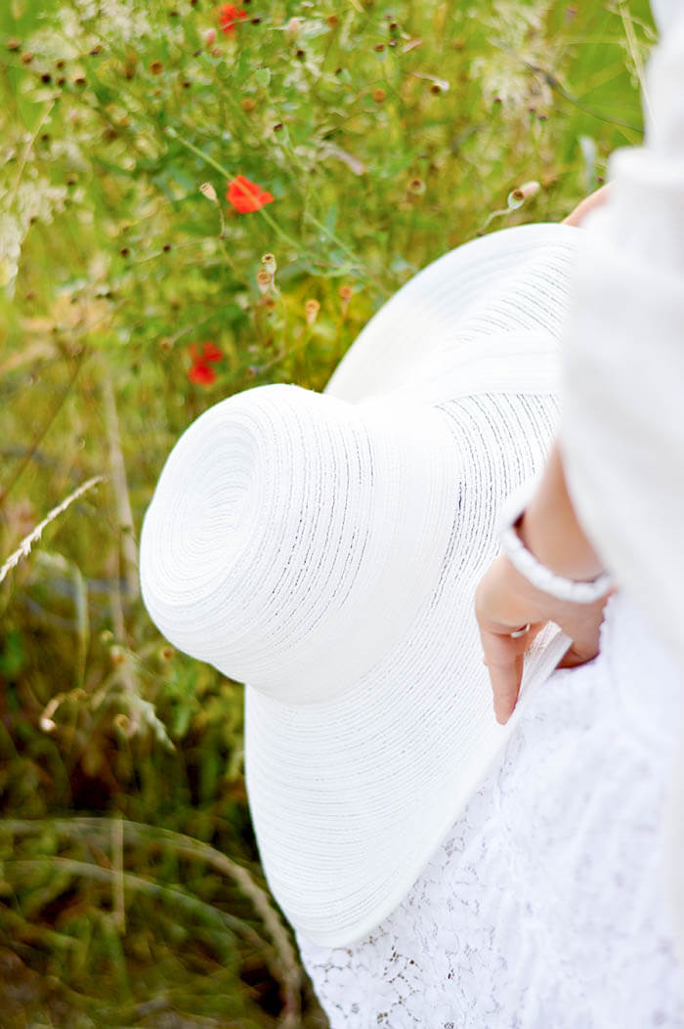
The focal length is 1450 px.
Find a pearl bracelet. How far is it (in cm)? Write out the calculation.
Pixel: (535, 566)
Edge pixels: (502, 511), (585, 603)
Span in the image = √((585 - 502)² + (603 - 511)²) = 124 px
Actual span ≈ 5.8 cm
Depth = focal length × actual span / span in the image = 1450 × 5.8 / 124 = 67.8 cm
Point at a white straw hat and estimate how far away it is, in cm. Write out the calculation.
Pixel: (366, 569)
Edge pixels: (289, 919), (448, 255)
Span in the image = √((448 - 289)² + (919 - 255)²) = 683 px
Actual span ≈ 41.4 cm
Depth = focal length × actual span / span in the image = 1450 × 41.4 / 683 = 87.9 cm
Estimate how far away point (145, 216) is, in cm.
117.1
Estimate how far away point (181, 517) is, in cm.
92.9
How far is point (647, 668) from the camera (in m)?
0.660
